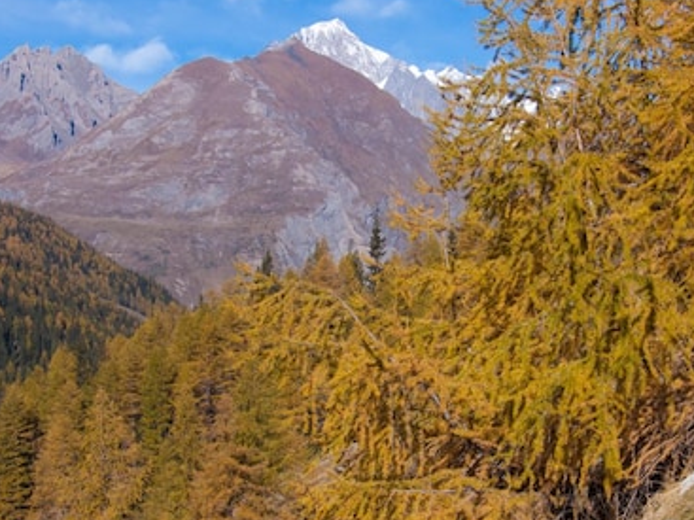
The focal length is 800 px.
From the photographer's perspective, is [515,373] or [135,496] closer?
[515,373]

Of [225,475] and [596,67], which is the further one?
[225,475]

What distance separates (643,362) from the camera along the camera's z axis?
5884mm

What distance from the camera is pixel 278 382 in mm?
7868

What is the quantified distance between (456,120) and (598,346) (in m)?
3.59

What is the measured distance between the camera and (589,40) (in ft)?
25.2

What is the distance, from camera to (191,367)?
57.1m

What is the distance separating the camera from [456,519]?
19.8ft

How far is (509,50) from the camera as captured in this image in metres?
8.12

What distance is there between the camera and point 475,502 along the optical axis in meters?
6.30

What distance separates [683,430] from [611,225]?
1847 mm

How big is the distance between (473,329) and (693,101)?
3.00m

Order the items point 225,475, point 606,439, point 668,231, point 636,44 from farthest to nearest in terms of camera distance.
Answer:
point 225,475 > point 636,44 > point 668,231 > point 606,439

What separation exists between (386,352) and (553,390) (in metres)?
1.46

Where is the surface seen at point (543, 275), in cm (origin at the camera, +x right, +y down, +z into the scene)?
(162, 12, 654)

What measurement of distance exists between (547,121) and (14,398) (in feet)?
251

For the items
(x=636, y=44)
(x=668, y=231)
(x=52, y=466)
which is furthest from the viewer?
(x=52, y=466)

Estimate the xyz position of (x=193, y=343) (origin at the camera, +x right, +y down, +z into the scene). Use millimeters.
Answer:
(-11875, 6547, 63236)

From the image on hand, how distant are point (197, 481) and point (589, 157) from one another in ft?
83.2

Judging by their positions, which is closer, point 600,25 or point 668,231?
point 668,231

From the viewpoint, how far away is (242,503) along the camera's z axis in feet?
90.1

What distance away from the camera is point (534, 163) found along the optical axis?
20.7 ft

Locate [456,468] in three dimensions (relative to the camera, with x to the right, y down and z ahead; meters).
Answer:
(0.96, 1.81, 6.83)
